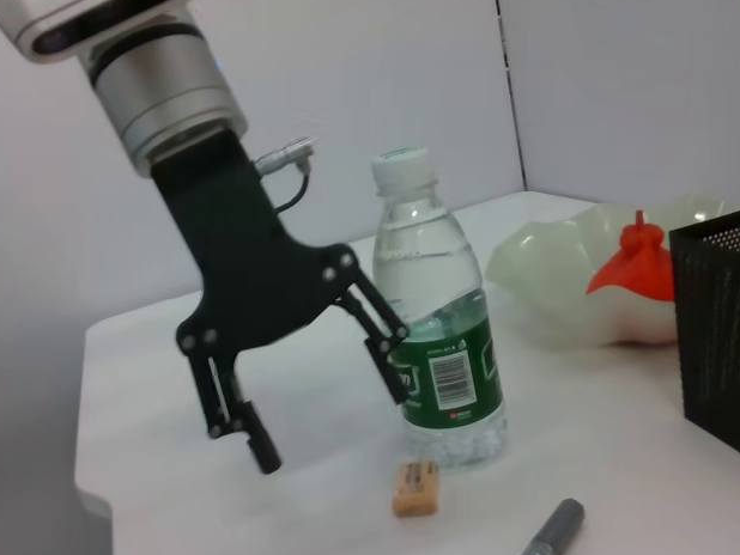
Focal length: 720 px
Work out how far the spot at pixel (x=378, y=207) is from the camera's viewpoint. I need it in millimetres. Approximately 952 millimetres
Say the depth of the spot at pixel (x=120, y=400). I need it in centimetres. Approximately 61.1 centimetres
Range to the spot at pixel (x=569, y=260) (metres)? Approximately 0.614 metres
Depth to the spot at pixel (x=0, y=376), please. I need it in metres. Approximately 0.847 metres
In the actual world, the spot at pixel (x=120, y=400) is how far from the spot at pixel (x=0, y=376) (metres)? Approximately 0.321 metres
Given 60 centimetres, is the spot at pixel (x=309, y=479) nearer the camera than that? Yep
